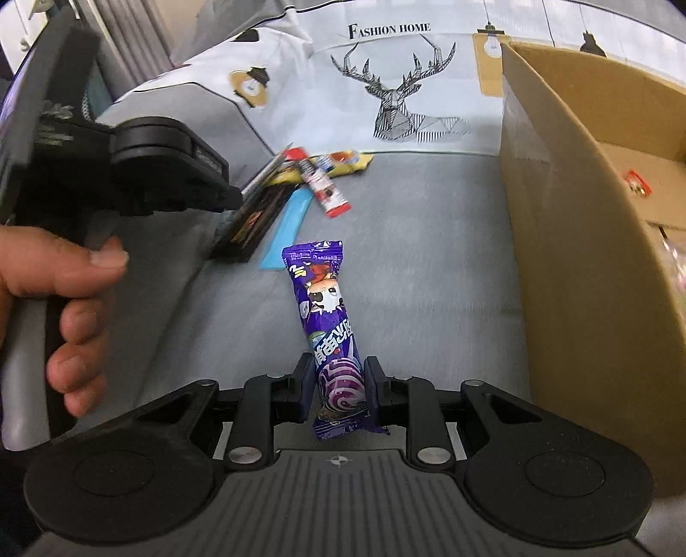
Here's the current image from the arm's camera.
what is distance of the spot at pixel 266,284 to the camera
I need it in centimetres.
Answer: 26.4 centimetres
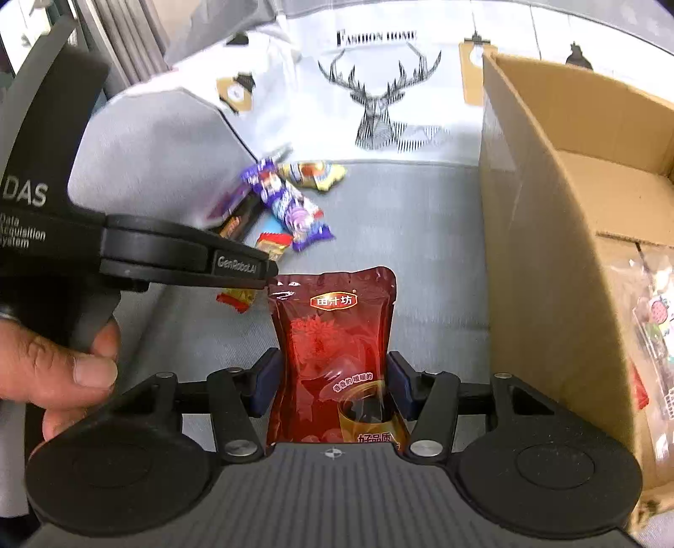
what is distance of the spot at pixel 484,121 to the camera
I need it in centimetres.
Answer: 24.9 centimetres
